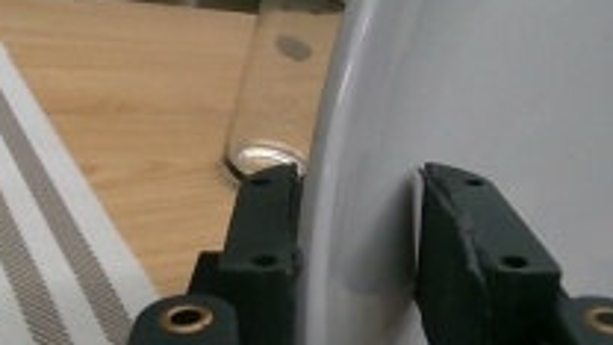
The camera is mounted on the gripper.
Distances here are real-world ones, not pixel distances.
Quick check: how far is the point at <125, 210> from the point at <272, 231>?

21.3 centimeters

How far back from the lens is the point at <272, 231>?

8.3 centimeters

camera distance: the point at <125, 210> less than the point at <178, 30>?

yep

Find the distance between the point at <570, 181> and the point at <411, 290>.

8.2 centimeters

Let me know whether the point at <411, 290> is farther from the camera than 20 centimeters.

nope

What's the distance from my viewpoint to the point at <570, 181>?

16.3 centimeters

Distance between the point at <452, 1> and the point at <178, 30> please

41.6 centimeters

What's the z-distance of the point at <428, 219> from the camera?

9.4 centimeters

